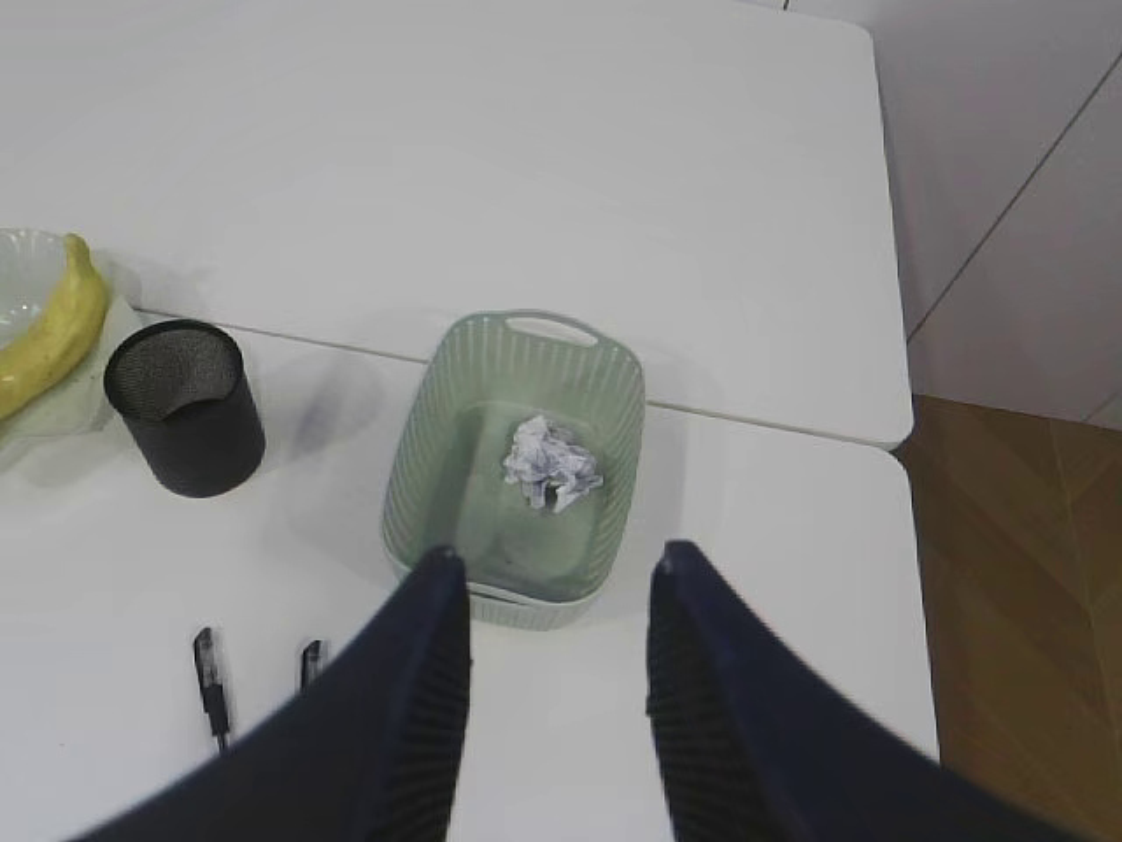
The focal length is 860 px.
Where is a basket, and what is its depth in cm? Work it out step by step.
Position in the image: (418, 474)
Edge pixels: (479, 614), (553, 316)
Size in the image = √((553 - 479)² + (614 - 316)²) = 307 px
True size ≈ 22.1 cm
Depth = focal length × true size / size in the image = 860 × 22.1 / 307 = 61.9 cm
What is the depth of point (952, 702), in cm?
128.0
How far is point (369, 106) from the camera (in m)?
0.871
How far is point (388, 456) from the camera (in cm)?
65.4
